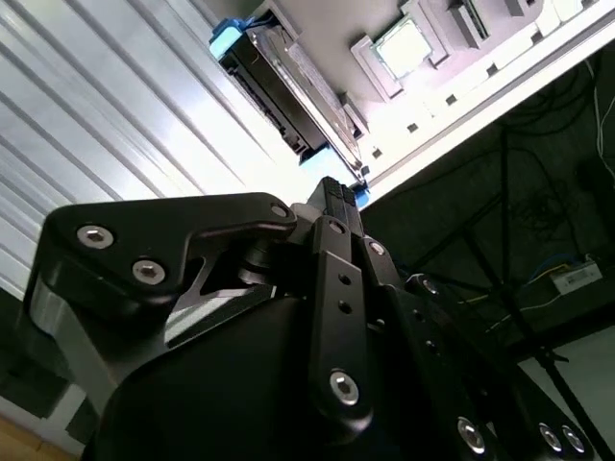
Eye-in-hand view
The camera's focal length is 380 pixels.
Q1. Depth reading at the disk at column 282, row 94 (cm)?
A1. ~19.2 centimetres

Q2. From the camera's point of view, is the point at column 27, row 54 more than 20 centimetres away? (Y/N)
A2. Y

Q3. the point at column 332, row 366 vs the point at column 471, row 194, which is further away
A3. the point at column 471, row 194

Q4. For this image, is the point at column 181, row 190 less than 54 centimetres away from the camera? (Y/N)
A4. Y

